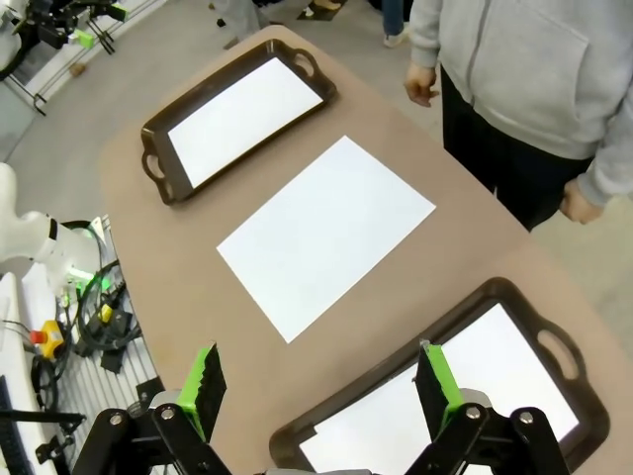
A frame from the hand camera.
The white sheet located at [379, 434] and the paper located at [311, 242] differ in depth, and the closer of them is the white sheet.
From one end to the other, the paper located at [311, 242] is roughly 12 inches.
